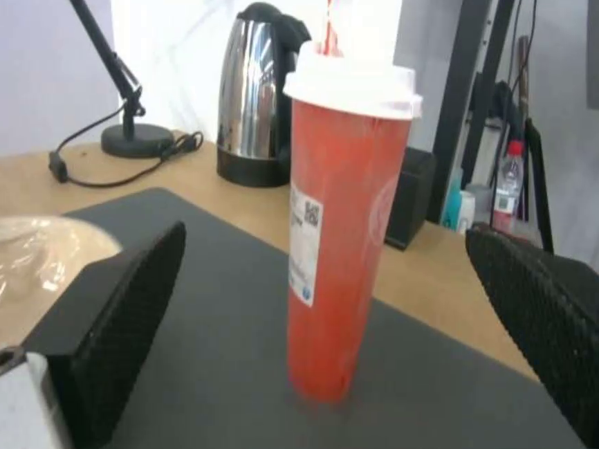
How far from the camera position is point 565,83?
2.05m

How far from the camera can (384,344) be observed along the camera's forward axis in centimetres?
32.9

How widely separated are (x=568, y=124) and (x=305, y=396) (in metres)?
2.54

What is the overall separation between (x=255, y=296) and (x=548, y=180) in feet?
8.30

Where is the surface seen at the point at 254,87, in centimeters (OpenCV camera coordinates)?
(-8.2, -18.4, 60.4)

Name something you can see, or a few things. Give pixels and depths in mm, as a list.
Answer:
- cup (340, 245): 217 mm

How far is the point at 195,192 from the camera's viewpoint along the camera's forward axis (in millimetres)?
576

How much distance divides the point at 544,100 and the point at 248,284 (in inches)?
97.47

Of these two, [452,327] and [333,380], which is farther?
[452,327]

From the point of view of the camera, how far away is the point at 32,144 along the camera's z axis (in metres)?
0.94

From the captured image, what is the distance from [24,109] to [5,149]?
9.5 centimetres

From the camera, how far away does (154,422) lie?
0.763ft

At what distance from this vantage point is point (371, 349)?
0.32 meters

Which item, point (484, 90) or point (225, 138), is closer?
point (225, 138)

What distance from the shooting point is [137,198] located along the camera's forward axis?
0.52 metres

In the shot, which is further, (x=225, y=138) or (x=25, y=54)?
(x=25, y=54)

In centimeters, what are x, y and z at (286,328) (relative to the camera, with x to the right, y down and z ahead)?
(-1.3, 7.7, 32.7)

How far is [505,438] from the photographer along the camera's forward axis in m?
0.26
